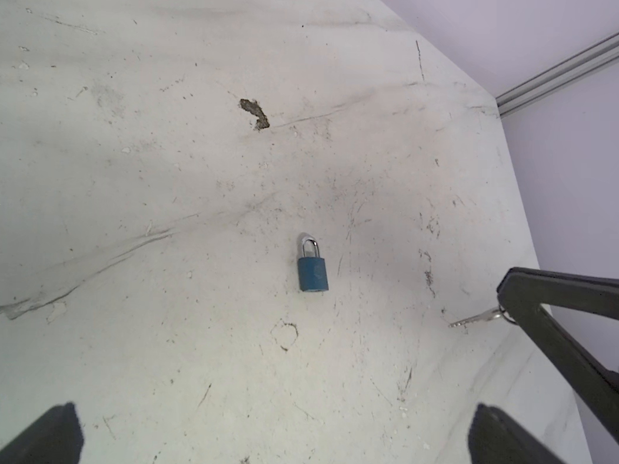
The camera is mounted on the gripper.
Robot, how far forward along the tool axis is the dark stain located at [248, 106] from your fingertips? About 27.2 cm, forward only.
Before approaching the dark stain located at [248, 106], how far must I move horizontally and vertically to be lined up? Move 2.2 cm left and 0.8 cm up to align with the dark stain located at [248, 106].
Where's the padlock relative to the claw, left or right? The answer is right.
